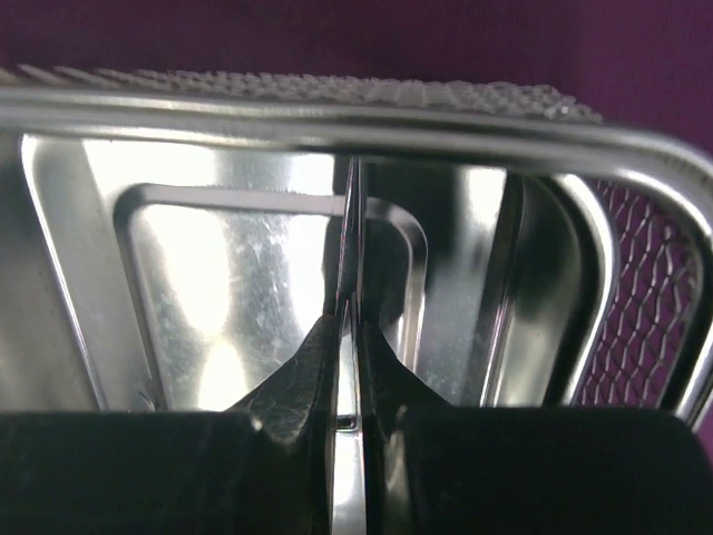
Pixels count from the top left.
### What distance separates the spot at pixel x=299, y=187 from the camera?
About 13.4 centimetres.

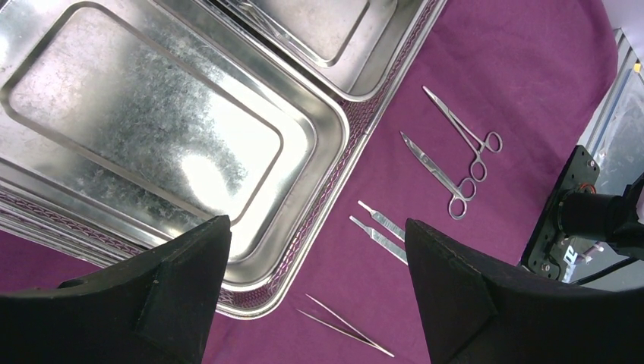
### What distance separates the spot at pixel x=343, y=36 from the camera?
About 30.7 centimetres.

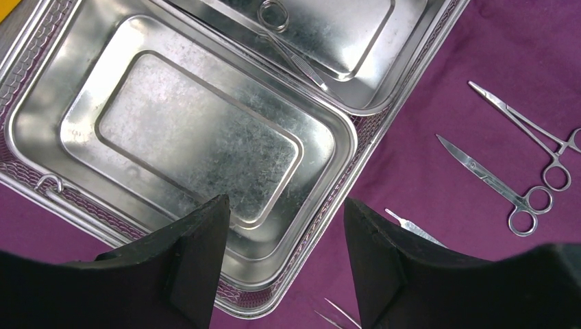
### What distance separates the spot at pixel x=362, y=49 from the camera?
About 27.3 centimetres.

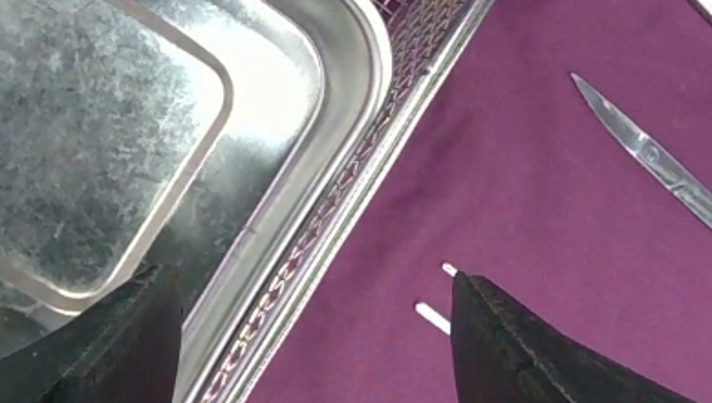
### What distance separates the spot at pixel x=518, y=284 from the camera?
About 30.0 centimetres.

